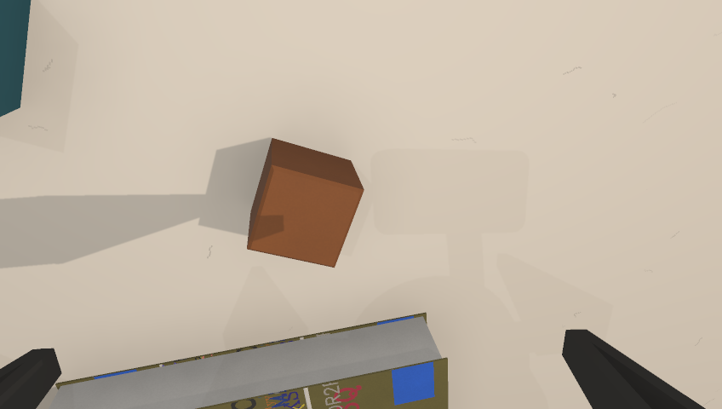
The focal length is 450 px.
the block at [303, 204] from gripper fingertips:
8 centimeters
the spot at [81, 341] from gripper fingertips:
18 centimeters
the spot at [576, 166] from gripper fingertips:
18 centimeters
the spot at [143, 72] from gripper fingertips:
14 centimeters
